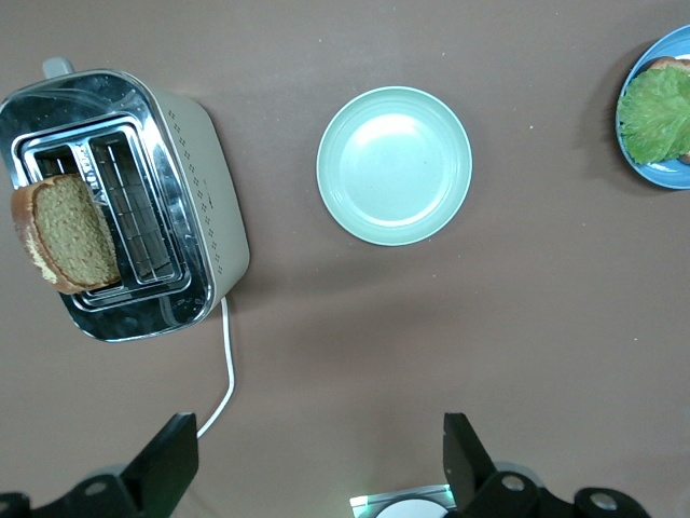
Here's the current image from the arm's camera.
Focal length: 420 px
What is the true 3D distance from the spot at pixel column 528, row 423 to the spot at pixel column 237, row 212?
0.542 m
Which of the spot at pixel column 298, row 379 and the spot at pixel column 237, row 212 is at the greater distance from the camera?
the spot at pixel column 298, row 379
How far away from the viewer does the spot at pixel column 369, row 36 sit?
0.522 m
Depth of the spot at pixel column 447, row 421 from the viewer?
0.147 m
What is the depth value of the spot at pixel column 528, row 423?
0.650 m
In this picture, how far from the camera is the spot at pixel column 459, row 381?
0.632 m
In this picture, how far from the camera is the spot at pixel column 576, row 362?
0.627 m
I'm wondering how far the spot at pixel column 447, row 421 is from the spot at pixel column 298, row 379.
0.509 m
